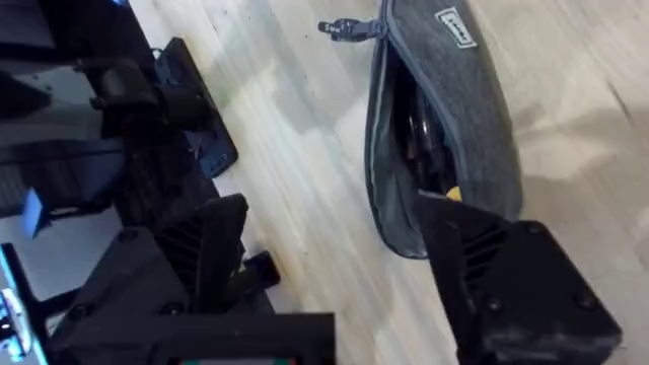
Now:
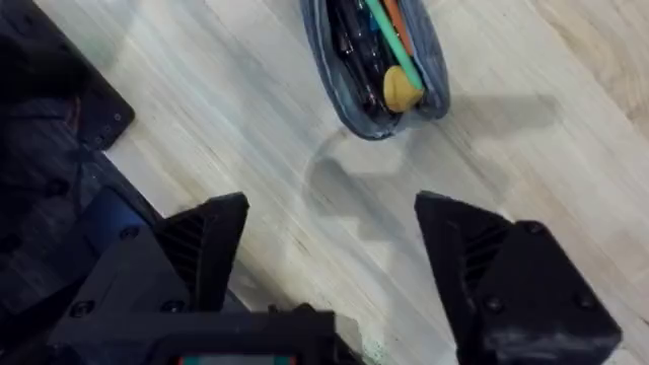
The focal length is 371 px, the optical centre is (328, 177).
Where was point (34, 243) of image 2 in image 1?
[186, 198]
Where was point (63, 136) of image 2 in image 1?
hidden
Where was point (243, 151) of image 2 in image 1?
[312, 213]
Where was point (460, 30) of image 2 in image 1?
[549, 162]
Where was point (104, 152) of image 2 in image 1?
[213, 180]
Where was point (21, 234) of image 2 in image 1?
[180, 188]
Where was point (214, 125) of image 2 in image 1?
[294, 183]
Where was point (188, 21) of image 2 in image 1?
[290, 91]
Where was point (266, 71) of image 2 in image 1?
[344, 150]
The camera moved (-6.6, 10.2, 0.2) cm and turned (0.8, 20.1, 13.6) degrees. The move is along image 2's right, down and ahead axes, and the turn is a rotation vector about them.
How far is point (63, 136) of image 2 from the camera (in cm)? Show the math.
Match in image 1: hidden, so can't triangulate
Depth: about 149.0 cm
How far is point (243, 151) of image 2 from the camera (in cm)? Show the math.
Match in image 1: (312, 213)
Lens distortion: small
Without the rotation = (312, 213) rotated by (-0.8, -20.1, -13.6) degrees = (186, 241)
Parallax in y = 241 - 151 = 90 px
Pixels from centre = 241 - 177 = 64 px
Depth = (focal length * move down - pixels from centre * move ahead) / parallax = (371 * 10.2 - 64 * 0.2) / 90 = (3784.2 - 12.8) / 90 = 3771.4 / 90 = 41.9 cm
